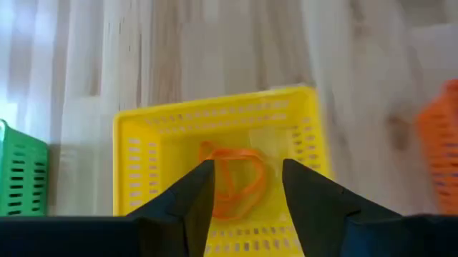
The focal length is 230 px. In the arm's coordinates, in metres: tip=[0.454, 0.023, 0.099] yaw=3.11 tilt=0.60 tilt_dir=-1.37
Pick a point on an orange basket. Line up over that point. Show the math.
Orange basket: pixel (438, 118)
Spot straight below the gripper: (259, 177)
Offset right in the image ~ 0.136 m
Offset up in the image ~ 0.043 m
Image right, in the arm's axes = (cos(yaw), sin(yaw)) = (cos(3.11), sin(3.11)) = (-1.000, 0.032)
Image up, in the arm's axes = (-sin(yaw), cos(yaw)) = (-0.032, -1.000)
Move = offset right * image right + offset up * image up = 0.136 * (-1.000, 0.032) + 0.043 * (-0.032, -1.000) = (-0.137, -0.039) m
New position = tip + move = (0.454, 0.023) + (-0.137, -0.039) = (0.317, -0.016) m
Length of the move = sqrt((-0.137)**2 + (-0.039)**2) = 0.142 m
Lined up before moving (within 0.02 m)? 0.142 >= 0.02, so no
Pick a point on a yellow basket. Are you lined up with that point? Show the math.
Yellow basket: pixel (266, 121)
Spot straight below the gripper: (259, 177)
Offset right in the image ~ 0.007 m
Offset up in the image ~ 0.049 m
Image right, in the arm's axes = (cos(yaw), sin(yaw)) = (cos(3.11), sin(3.11)) = (-1.000, 0.032)
Image up, in the arm's axes = (-sin(yaw), cos(yaw)) = (-0.032, -1.000)
Move = offset right * image right + offset up * image up = 0.007 * (-1.000, 0.032) + 0.049 * (-0.032, -1.000) = (-0.009, -0.049) m
New position = tip + move = (0.454, 0.023) + (-0.009, -0.049) = (0.445, -0.026) m
Length of the move = sqrt((-0.009)**2 + (-0.049)**2) = 0.050 m
Lined up (within 0.02 m)? 0.050 >= 0.02, so no
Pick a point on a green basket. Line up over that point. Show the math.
Green basket: pixel (23, 149)
Spot straight below the gripper: (259, 177)
Offset right in the image ~ -0.211 m
Offset up in the image ~ 0.024 m
Image right, in the arm's axes = (cos(yaw), sin(yaw)) = (cos(3.11), sin(3.11)) = (-1.000, 0.032)
Image up, in the arm's axes = (-sin(yaw), cos(yaw)) = (-0.032, -1.000)
Move = offset right * image right + offset up * image up = -0.211 * (-1.000, 0.032) + 0.024 * (-0.032, -1.000) = (0.210, -0.031) m
New position = tip + move = (0.454, 0.023) + (0.210, -0.031) = (0.664, -0.008) m
Length of the move = sqrt(0.210**2 + (-0.031)**2) = 0.212 m
Lined up before moving (within 0.02 m)? 0.212 >= 0.02, so no
